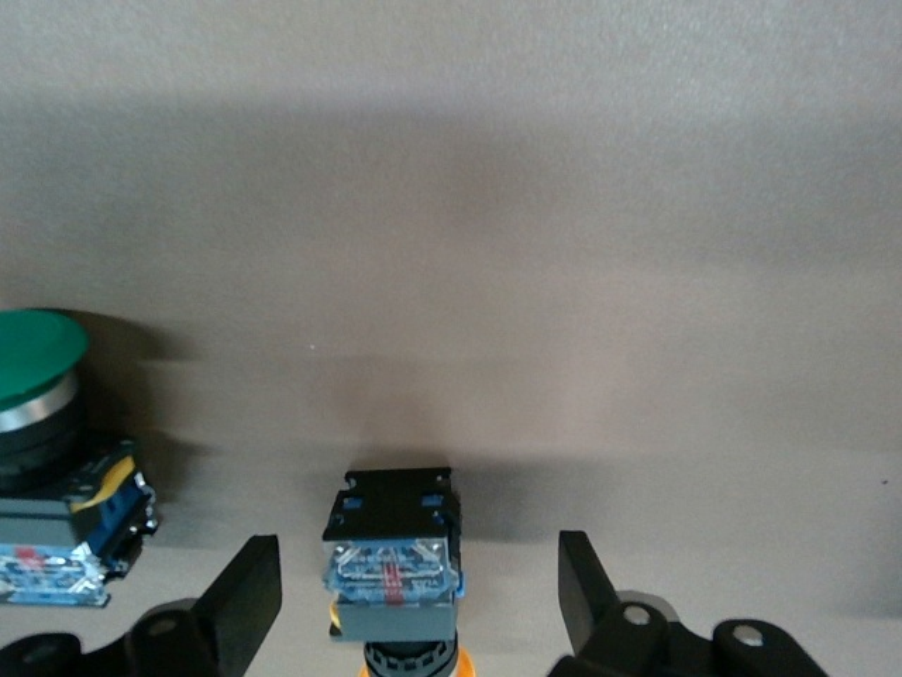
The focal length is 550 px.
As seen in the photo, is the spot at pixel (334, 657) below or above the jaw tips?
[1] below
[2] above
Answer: [1] below
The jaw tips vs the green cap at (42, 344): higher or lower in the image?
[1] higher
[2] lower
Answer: [2] lower
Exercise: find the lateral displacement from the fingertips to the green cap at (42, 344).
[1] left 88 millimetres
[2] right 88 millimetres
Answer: [1] left 88 millimetres
